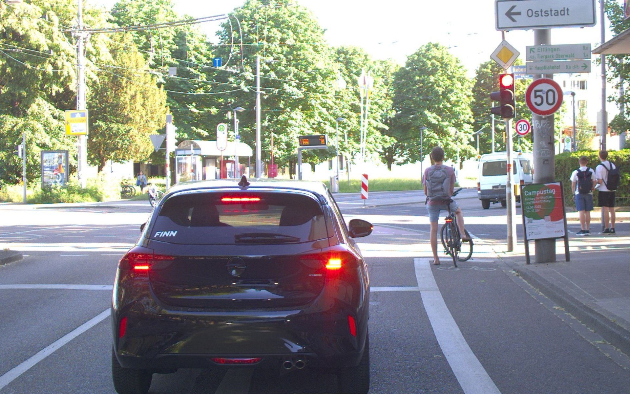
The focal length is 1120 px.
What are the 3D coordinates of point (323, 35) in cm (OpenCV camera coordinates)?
(71, -1050, 7570)

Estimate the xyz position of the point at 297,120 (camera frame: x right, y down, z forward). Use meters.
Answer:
(-1.02, -4.88, 76.88)

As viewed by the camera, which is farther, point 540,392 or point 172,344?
point 540,392

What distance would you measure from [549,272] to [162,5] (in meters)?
63.4

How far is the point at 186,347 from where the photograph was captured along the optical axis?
6.97 meters

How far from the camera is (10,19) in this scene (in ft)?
188

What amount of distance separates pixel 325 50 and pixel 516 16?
59.5 m

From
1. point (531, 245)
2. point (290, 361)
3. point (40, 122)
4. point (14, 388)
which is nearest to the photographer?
point (290, 361)

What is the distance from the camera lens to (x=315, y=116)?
79.7m

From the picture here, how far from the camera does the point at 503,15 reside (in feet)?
56.5

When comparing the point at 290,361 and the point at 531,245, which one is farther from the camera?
the point at 531,245

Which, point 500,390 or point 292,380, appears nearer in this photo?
point 292,380

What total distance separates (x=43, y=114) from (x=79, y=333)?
51.6 m

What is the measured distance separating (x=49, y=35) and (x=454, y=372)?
52.5 m

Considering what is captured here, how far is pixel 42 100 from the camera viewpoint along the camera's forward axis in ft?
197

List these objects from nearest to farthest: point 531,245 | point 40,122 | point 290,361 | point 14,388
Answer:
point 290,361 → point 14,388 → point 531,245 → point 40,122

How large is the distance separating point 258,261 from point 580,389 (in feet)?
8.64

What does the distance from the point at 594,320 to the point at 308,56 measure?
66.2 m

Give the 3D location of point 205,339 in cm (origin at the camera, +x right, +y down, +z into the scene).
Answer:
(-66, 89, 689)

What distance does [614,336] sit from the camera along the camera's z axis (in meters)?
10.0

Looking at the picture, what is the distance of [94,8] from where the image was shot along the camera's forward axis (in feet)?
202

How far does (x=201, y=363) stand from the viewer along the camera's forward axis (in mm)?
6898

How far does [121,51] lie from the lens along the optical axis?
61.3m
